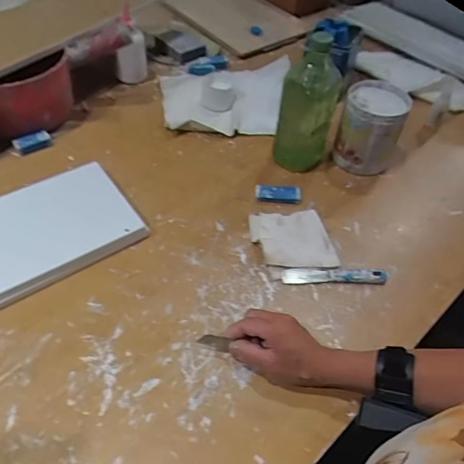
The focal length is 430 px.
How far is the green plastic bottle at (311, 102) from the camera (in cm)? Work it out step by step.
Edge pixels: (326, 31), (290, 171)
Real size across the view ≈ 22.5 cm
Apparent size = √((326 - 290)² + (171 - 31)²) = 145 px
Depth = focal length × real size / apparent size = 430 × 22.5 / 145 = 66.7 cm
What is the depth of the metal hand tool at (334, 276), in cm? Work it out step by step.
Edge pixels: (280, 276), (387, 276)
Real size across the view ≈ 14.5 cm
Apparent size = 387 - 280 = 107 px
Depth = focal length × real size / apparent size = 430 × 14.5 / 107 = 58.3 cm
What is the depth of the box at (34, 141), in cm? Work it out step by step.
Edge pixels: (14, 148), (50, 136)
Real size across the view ≈ 6.4 cm
Apparent size = √((50 - 14)² + (148 - 136)²) = 38 px
Depth = focal length × real size / apparent size = 430 × 6.4 / 38 = 72.4 cm
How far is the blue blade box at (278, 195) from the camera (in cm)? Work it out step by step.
Edge pixels: (255, 193), (301, 195)
Real size across the view ≈ 7.3 cm
Apparent size = √((301 - 255)² + (195 - 193)²) = 46 px
Depth = focal length × real size / apparent size = 430 × 7.3 / 46 = 68.2 cm
